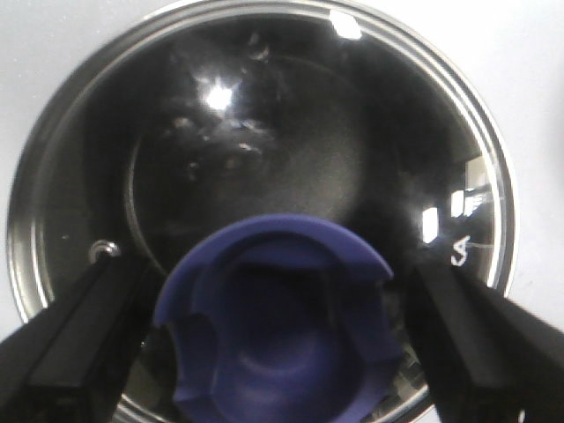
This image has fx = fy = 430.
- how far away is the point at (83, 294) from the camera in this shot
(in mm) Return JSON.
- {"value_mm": 91}
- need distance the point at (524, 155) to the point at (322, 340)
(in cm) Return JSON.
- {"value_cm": 19.3}
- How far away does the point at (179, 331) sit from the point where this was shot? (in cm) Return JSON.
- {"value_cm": 9.9}
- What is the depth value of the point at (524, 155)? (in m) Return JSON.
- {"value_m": 0.242}
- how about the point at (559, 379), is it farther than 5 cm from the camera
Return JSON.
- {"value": true}
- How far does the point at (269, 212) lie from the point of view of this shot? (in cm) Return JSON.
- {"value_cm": 23.3}
